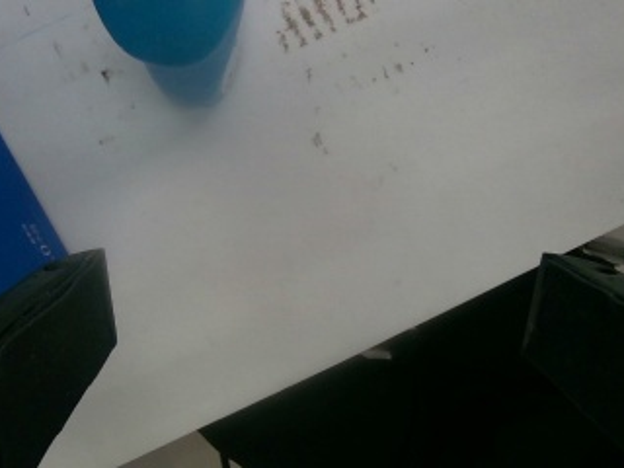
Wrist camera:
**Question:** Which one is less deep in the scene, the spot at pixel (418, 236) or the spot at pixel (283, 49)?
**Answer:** The spot at pixel (283, 49).

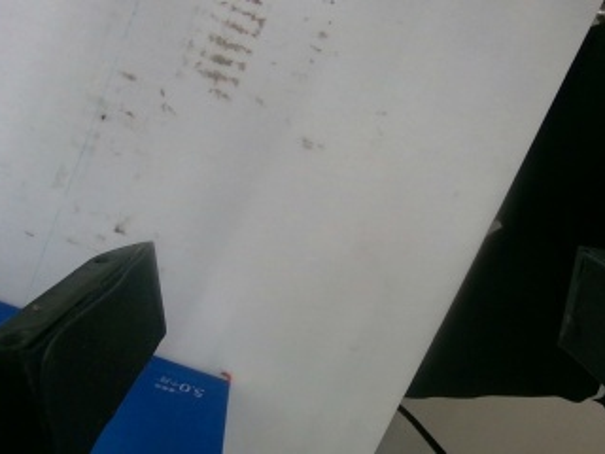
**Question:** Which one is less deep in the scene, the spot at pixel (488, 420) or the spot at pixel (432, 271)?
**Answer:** The spot at pixel (432, 271).

